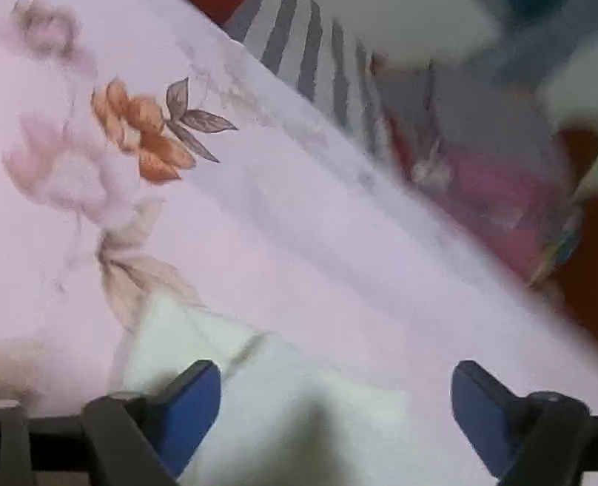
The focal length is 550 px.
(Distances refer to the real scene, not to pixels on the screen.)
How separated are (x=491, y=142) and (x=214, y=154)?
127.3 centimetres

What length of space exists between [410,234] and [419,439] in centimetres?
17.3

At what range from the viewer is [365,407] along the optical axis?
25.1cm

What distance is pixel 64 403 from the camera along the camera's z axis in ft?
0.492

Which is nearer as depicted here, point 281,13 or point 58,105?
point 58,105

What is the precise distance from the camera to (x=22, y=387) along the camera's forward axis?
0.469 ft

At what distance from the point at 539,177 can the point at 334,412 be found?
131.7 cm

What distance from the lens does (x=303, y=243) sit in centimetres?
29.0

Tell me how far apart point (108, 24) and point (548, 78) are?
1.866 m

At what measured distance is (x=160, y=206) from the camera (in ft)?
0.738

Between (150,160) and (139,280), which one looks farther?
(150,160)

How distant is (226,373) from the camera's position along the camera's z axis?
7.98 inches

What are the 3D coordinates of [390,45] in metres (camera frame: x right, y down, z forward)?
(0.302, -0.668, 1.771)

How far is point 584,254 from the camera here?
4.952ft

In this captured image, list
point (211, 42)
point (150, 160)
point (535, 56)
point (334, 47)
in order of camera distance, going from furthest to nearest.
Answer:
point (535, 56)
point (334, 47)
point (211, 42)
point (150, 160)

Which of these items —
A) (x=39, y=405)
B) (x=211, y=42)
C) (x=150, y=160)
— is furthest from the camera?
(x=211, y=42)

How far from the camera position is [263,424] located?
20.1 centimetres

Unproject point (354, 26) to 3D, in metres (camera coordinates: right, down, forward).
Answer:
(0.174, -0.716, 1.726)

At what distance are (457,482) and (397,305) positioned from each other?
0.111 m

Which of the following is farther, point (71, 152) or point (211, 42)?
point (211, 42)

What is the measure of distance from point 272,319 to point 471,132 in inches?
51.15

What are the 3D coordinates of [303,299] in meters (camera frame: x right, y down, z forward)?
(0.002, 0.027, 0.264)

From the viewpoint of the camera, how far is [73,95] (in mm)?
217
